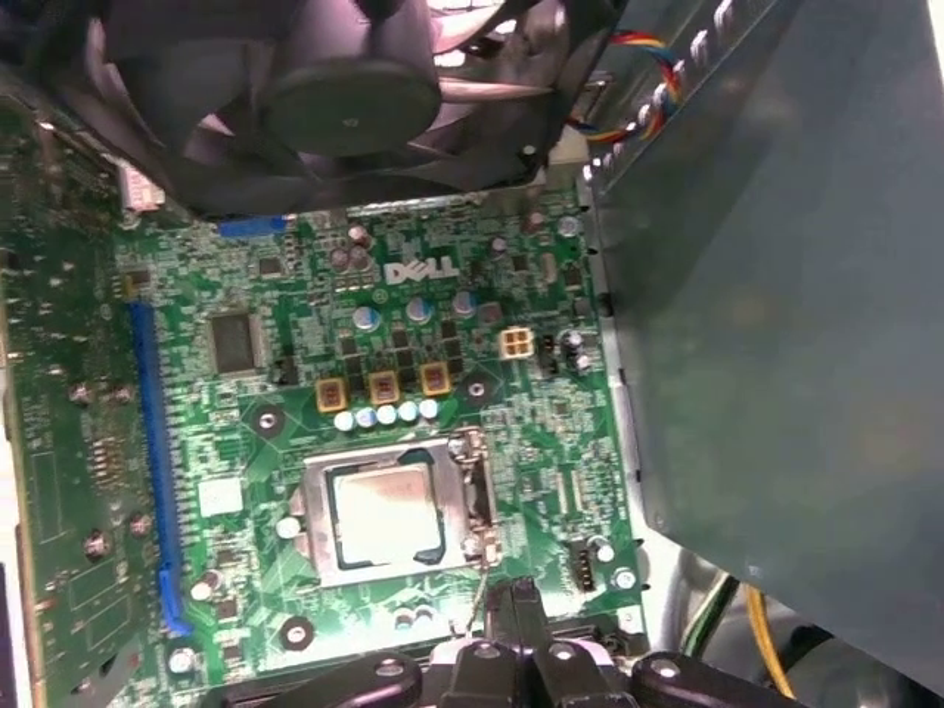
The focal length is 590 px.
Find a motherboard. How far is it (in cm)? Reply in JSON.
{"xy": [326, 424], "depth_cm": 20.9}
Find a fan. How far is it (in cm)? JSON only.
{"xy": [254, 106], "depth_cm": 11.2}
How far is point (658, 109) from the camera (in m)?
0.162
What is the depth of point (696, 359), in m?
0.167
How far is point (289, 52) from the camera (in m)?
0.102
